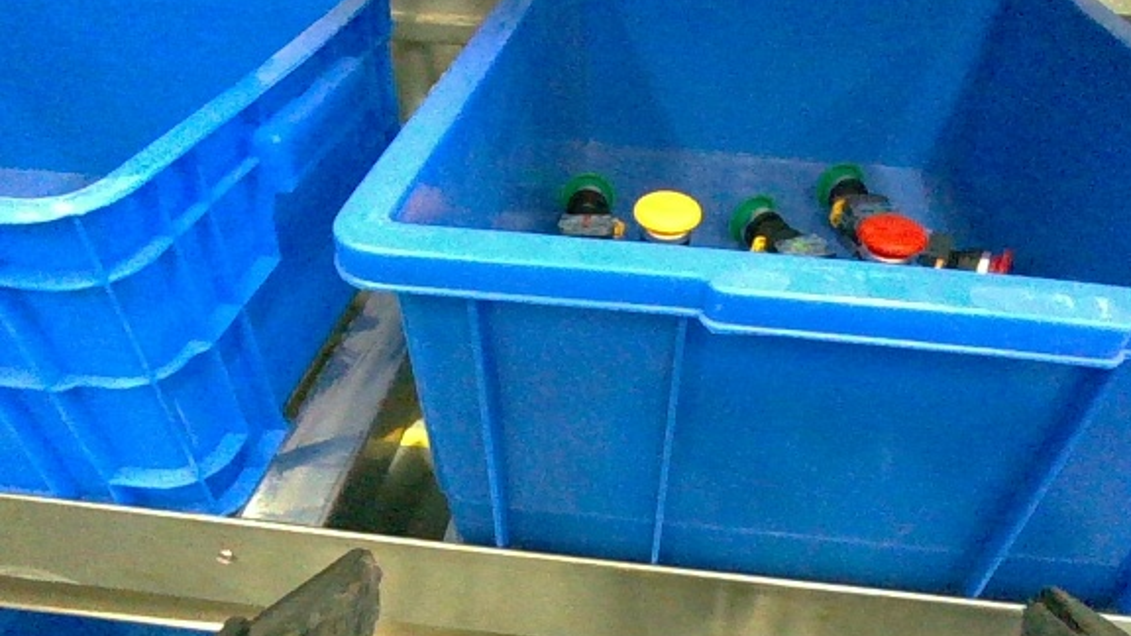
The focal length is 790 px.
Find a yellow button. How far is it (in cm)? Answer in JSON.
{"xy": [670, 212], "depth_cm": 52.4}
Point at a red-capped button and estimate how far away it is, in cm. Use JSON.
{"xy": [892, 236], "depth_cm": 53.1}
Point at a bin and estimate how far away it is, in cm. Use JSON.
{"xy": [709, 403], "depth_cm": 26.7}
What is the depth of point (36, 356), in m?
0.287
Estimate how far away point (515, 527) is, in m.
0.330
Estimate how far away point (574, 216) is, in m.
0.517
